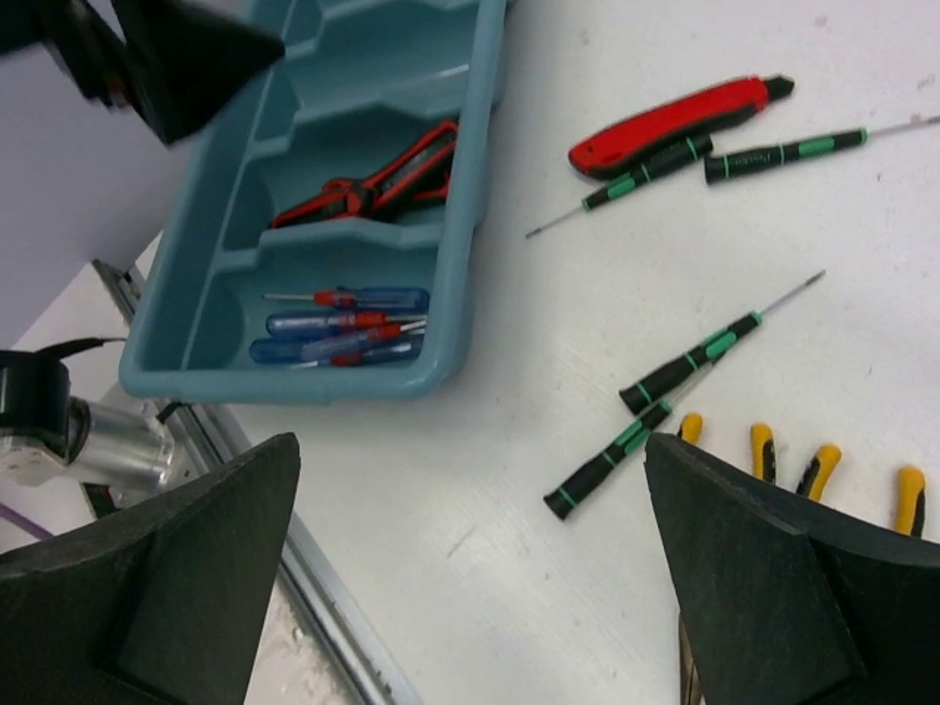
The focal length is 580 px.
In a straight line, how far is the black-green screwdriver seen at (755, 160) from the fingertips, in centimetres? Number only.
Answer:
34.1
